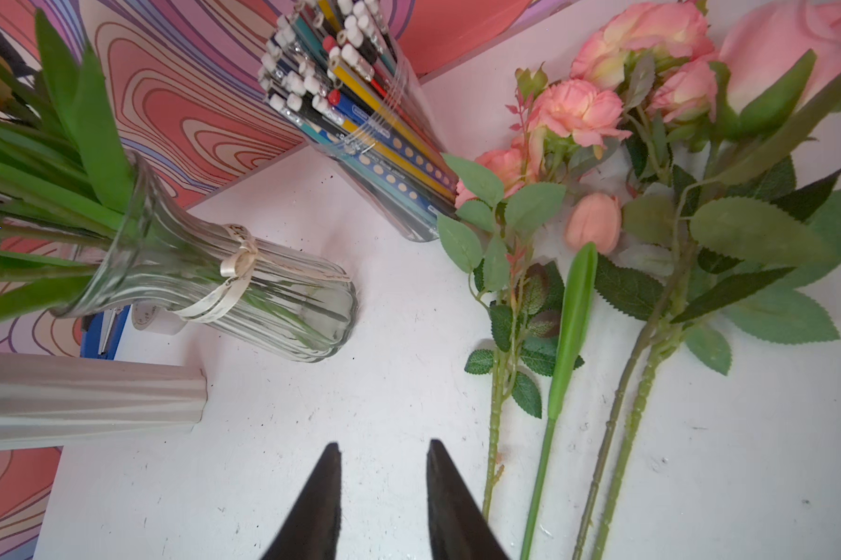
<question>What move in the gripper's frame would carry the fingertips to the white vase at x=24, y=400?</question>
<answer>13.1 in left, then 5.3 in down, then 5.7 in forward</answer>
